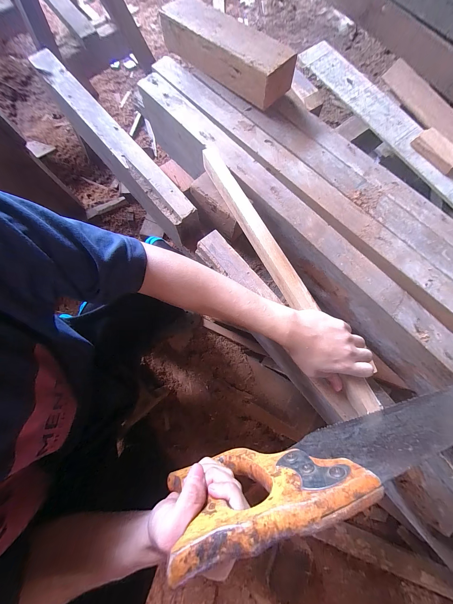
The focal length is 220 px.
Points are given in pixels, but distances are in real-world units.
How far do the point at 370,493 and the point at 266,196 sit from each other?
422mm

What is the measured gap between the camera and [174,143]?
0.54 metres

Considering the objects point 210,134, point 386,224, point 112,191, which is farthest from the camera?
point 112,191

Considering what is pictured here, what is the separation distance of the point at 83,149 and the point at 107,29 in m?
0.41

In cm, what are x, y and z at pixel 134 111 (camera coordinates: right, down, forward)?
(-43.6, -90.2, 105.0)

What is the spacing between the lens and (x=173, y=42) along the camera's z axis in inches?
19.48

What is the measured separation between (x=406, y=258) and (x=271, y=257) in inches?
9.80

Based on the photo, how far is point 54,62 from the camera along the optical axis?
50.8cm

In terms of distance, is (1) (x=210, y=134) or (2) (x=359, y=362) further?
(1) (x=210, y=134)

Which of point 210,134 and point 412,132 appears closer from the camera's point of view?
point 210,134

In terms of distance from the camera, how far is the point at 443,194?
0.59 metres

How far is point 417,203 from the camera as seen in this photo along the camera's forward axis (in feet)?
1.38

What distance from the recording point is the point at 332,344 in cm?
28.9

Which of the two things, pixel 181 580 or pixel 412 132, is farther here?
pixel 412 132

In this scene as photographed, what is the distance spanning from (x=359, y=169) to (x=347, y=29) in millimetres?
1449

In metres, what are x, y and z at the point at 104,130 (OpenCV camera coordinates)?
(-0.250, -0.351, 0.455)

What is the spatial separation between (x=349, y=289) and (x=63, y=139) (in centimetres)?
137.5

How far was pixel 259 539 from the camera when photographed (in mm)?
161

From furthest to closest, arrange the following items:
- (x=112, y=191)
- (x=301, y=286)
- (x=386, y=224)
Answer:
(x=112, y=191) → (x=386, y=224) → (x=301, y=286)

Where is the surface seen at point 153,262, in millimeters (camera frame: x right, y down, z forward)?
(-91, -49, 277)

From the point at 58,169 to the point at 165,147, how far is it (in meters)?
0.73

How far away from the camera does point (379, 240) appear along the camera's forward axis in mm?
397

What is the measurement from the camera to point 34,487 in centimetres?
29.4
